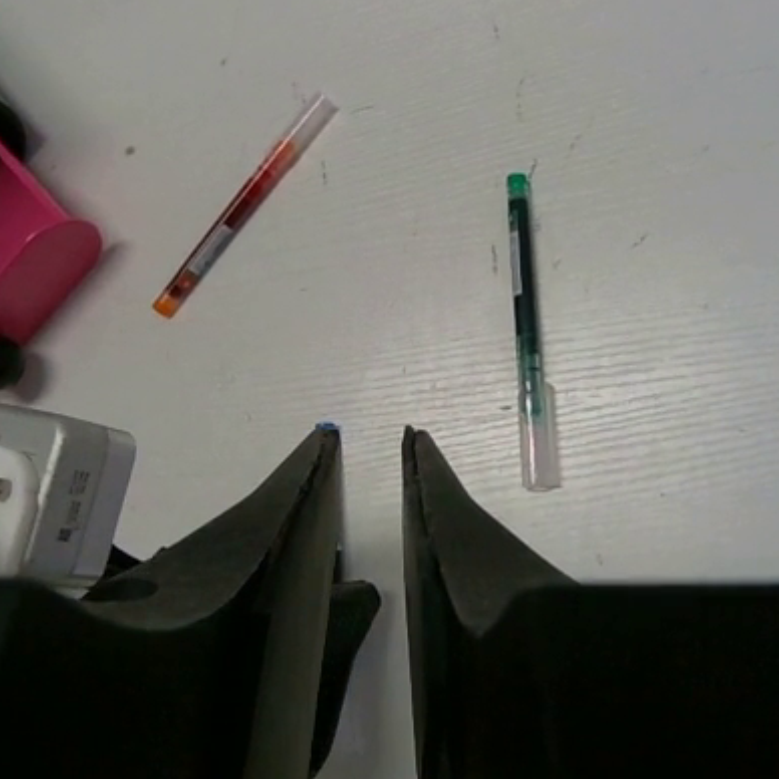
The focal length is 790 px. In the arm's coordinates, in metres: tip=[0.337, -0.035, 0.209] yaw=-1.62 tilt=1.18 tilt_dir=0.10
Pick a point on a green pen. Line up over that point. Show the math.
Green pen: pixel (539, 450)
Spot straight below the gripper: (548, 520)
Error right in the image ≈ -0.001 m
Error up in the image ≈ 0.029 m
Image right, in the arm's axes = (cos(yaw), sin(yaw)) = (cos(-1.62), sin(-1.62)) = (-0.049, -0.999)
Image up, in the arm's axes = (-sin(yaw), cos(yaw)) = (0.999, -0.049)
Move = error right × image right + error up × image up = -0.001 × (-0.049, -0.999) + 0.029 × (0.999, -0.049) = (0.029, 0.000) m
Target = tip + move = (0.337, -0.035) + (0.029, 0.000) = (0.366, -0.035) m
Distance to move = √(0.029² + 0.000²) = 0.029 m
Lined up before moving (within 0.02 m)? 0.029 ≥ 0.02, so no
